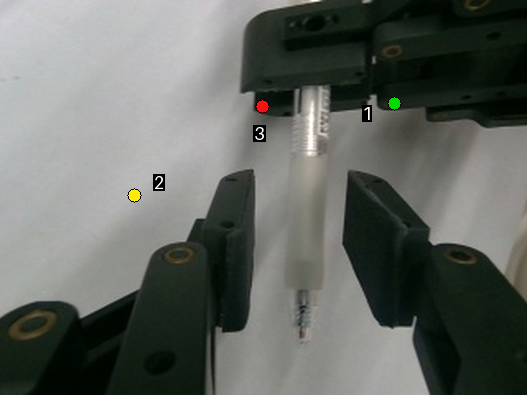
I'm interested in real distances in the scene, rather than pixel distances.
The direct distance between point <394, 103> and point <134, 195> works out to 10cm.
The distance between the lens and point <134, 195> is 13cm.
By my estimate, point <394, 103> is 13cm from the camera.
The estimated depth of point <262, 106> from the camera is 13cm.
